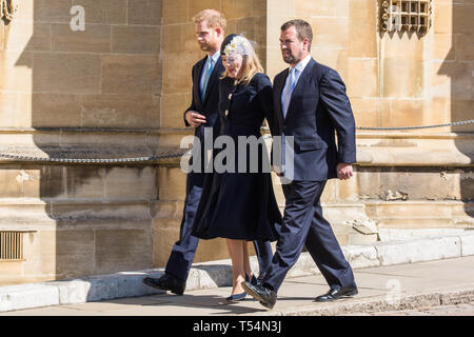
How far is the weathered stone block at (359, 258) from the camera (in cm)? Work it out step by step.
Edge pixels: (344, 254), (378, 254)
True span ≈ 27.2 cm
Span in the image = 378 - 344 = 34 px
Focal length ≈ 1960 px
Depth = focal length * true span / span in the image = 1960 * 27.2 / 34 = 1568.0 cm
